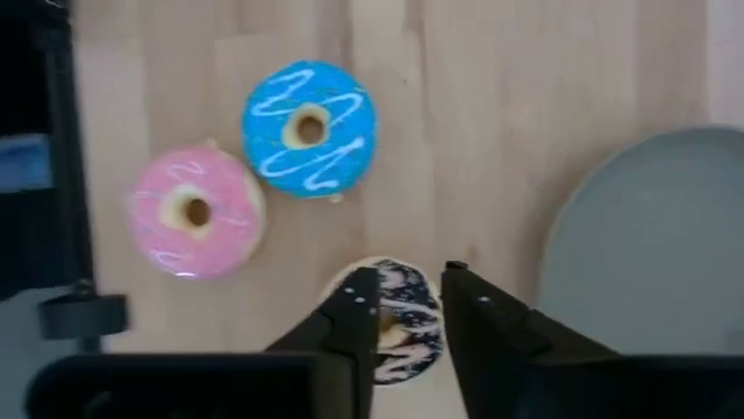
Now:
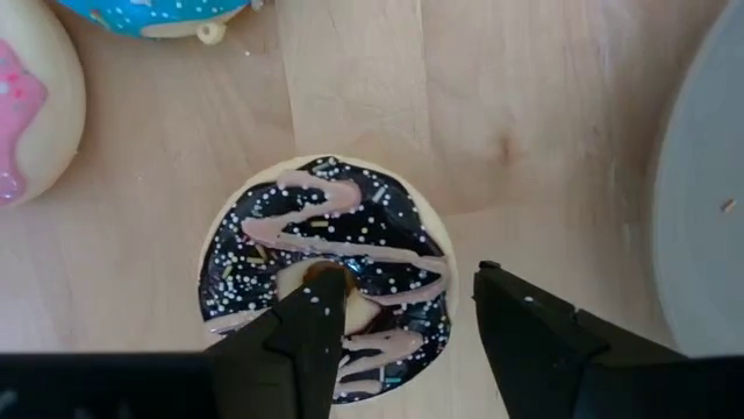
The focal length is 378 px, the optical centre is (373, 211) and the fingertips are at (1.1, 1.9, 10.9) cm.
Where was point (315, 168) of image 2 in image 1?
[382, 264]
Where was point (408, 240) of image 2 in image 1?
[424, 301]
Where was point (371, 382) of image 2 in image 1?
[403, 372]
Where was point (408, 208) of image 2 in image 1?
[424, 286]
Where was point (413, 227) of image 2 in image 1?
[426, 295]
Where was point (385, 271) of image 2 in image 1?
[413, 315]
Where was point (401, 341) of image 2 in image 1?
[420, 350]
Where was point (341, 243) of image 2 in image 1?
[393, 301]
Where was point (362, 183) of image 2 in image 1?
[404, 273]
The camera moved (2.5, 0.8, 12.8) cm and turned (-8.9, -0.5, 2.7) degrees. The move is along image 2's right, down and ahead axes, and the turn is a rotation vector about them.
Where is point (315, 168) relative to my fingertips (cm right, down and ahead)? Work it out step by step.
Match in image 1: (382, 264)
Lens distortion: small
Without the rotation = (382, 264) rotated by (8.9, 0.5, -2.7) degrees = (386, 204)
Shift in x = 386 - 315 = 71 px
Pixels from centre = 386 - 373 = 13 px
Depth = (focal length * move right - pixels from centre * move ahead) / shift = (378 * 2.5 - 13 * 12.8) / 71 = (945 - 166.4) / 71 = 778.6 / 71 = 11.0 cm
Right of the camera = (x - centre x) * depth / focal length = (315 - 373) * 11.0 / 378 = -1.7 cm
Down from the camera = (y - centre y) * depth / focal length = (168 - 211) * 11.0 / 378 = -1.3 cm
Offset = (right, down, depth) - fingertips = (-1.7, -1.3, 11.0) - (1.1, 1.9, 10.9) = (-2.8, -3.2, 0.1) cm
Between the fingers? no
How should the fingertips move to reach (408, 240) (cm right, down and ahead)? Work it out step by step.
Match in image 1: (424, 301)
Lens distortion: small
Without the rotation = (424, 301) rotated by (8.9, 0.5, -2.7) degrees = (429, 238)
Shift in x = 429 - 408 = 21 px
Pixels from centre = 429 - 373 = 56 px
Depth = (focal length * move right - pixels from centre * move ahead) / shift = (378 * 2.5 - 56 * 12.8) / 21 = (945 - 716.8) / 21 = 228.2 / 21 = 10.9 cm
Right of the camera = (x - centre x) * depth / focal length = (408 - 373) * 10.9 / 378 = 1.0 cm
Down from the camera = (y - centre y) * depth / focal length = (240 - 211) * 10.9 / 378 = 0.8 cm
Offset = (right, down, depth) - fingertips = (1.0, 0.8, 10.9) - (1.1, 1.9, 10.9) = (-0.1, -1.1, 0.0) cm
Between the fingers? yes
